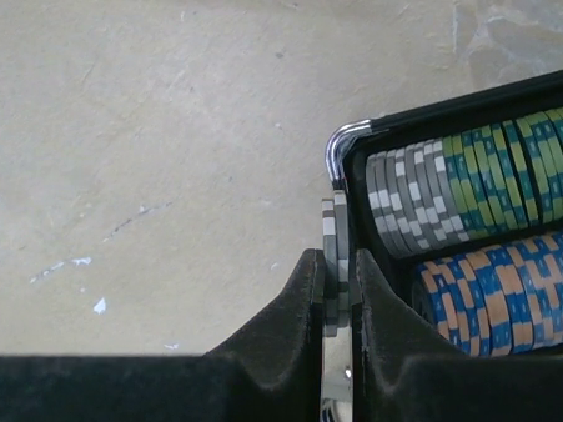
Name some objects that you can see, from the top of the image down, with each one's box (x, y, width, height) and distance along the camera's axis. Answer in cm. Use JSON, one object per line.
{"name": "green poker chip", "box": [516, 116, 40, 107], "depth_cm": 18.0}
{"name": "green poker chip", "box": [502, 121, 40, 105], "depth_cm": 18.2}
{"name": "green poker chip", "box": [482, 124, 46, 106], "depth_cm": 18.2}
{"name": "green poker chip", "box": [469, 129, 43, 102], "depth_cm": 18.3}
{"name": "green poker chip", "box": [461, 131, 37, 102], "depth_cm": 18.3}

